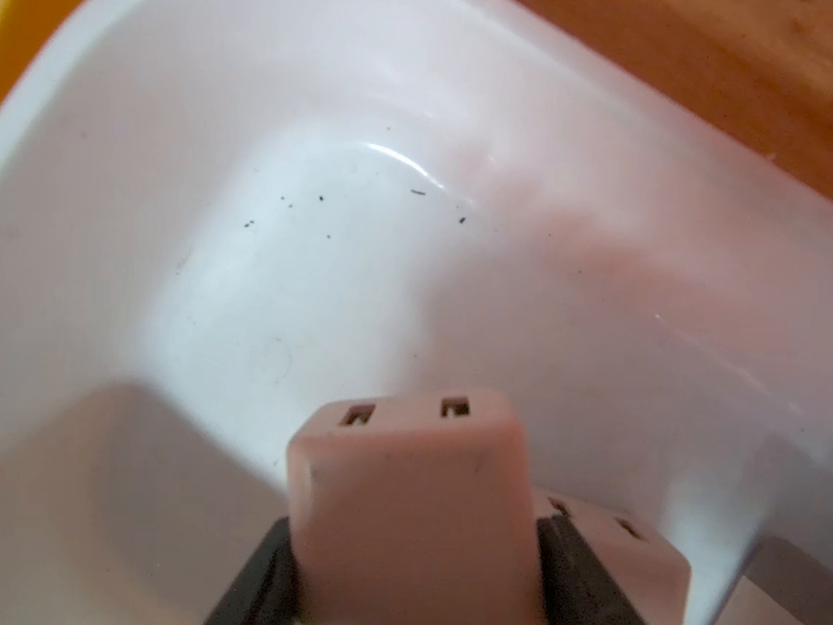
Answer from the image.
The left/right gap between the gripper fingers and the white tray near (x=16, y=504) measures 9.2 centimetres left.
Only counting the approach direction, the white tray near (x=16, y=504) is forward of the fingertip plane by 1.3 centimetres.
